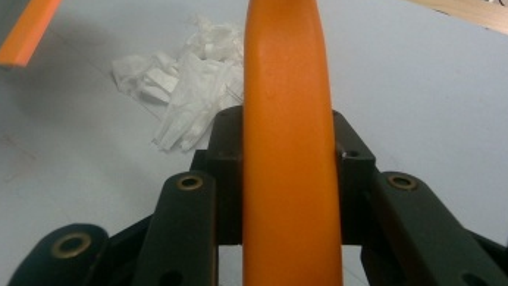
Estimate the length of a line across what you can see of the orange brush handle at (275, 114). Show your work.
True size ≈ 2.2 cm
Opposite edges: (243, 115), (330, 113)
Apparent size = √((330 - 243)² + (115 - 113)²) = 87 px
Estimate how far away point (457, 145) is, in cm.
23.5
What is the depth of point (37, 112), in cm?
26.6
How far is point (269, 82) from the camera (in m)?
0.084
